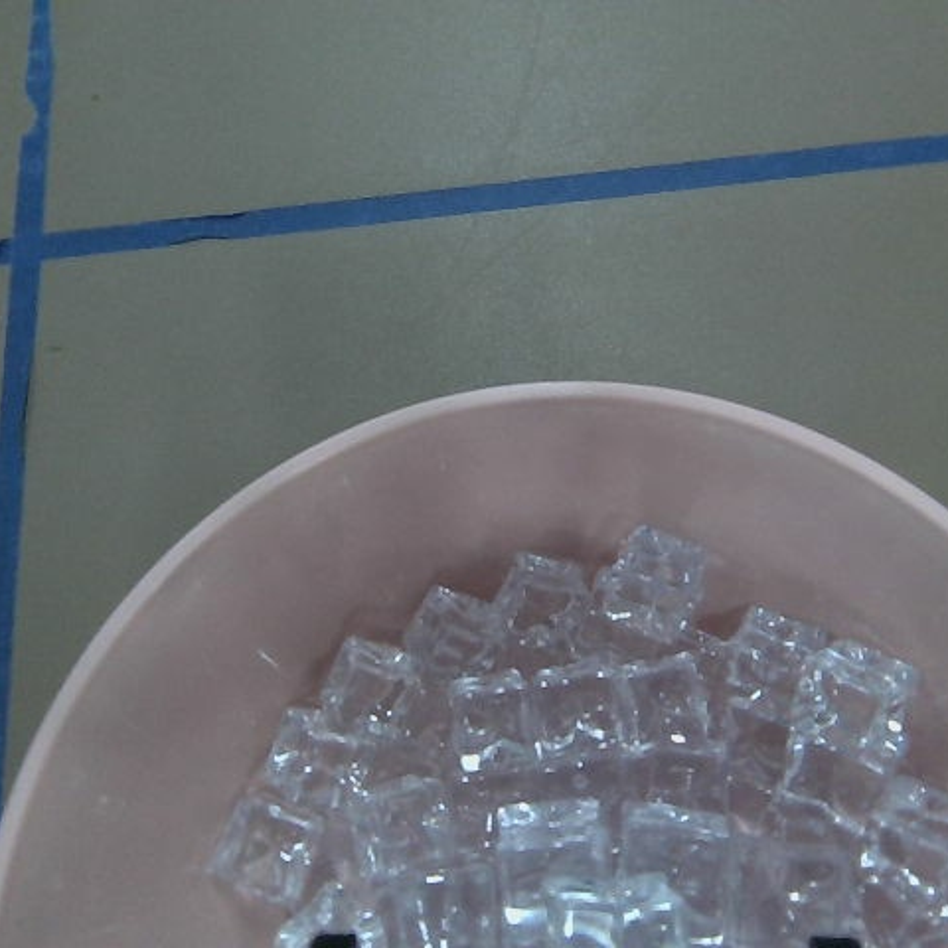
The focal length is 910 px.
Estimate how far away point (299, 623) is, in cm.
21.1
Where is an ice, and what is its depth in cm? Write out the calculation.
Location: (261, 858)
Edges: (249, 896), (287, 806)
Apparent size = √((287 - 249)² + (896 - 806)²) = 98 px
True size ≈ 2.1 cm
Distance = focal length × true size / apparent size = 910 × 2.1 / 98 = 19.5 cm
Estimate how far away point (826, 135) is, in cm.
30.3
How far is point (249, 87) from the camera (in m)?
0.318
